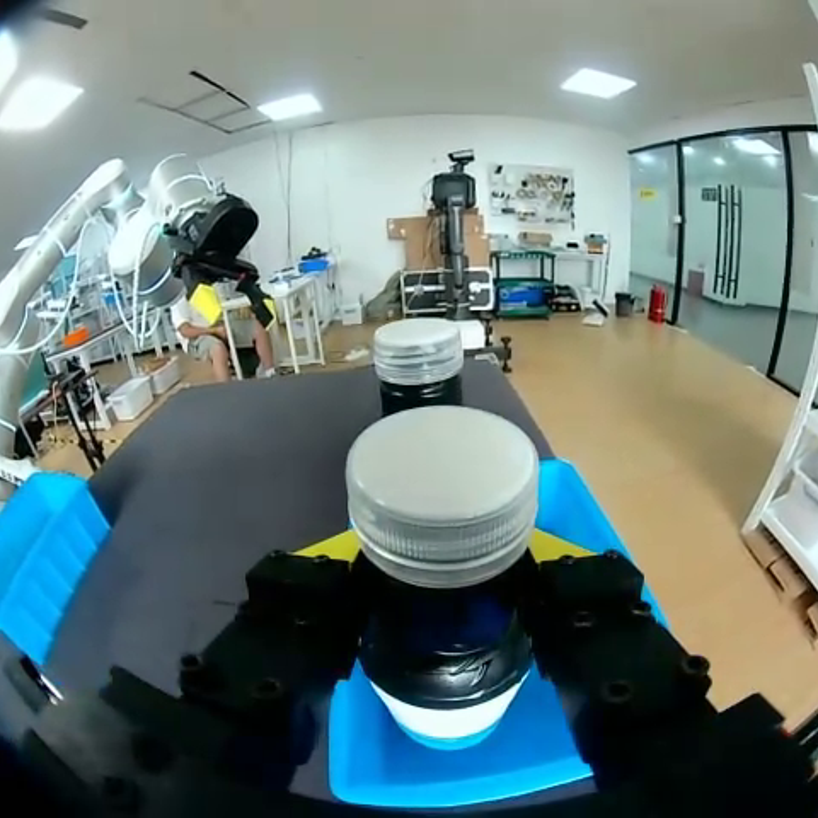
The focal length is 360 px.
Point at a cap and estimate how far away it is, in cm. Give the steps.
Position in the image: (440, 478)
Endpoints: (348, 496), (535, 496)
Size in pixels = 535 - 348 = 187 px
Real size ≈ 4.2 cm
Distance = focal length * real size / size in pixels = 360 * 4.2 / 187 = 8.1 cm
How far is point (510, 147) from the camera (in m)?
3.587
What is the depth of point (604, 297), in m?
4.378
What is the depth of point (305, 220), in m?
3.677
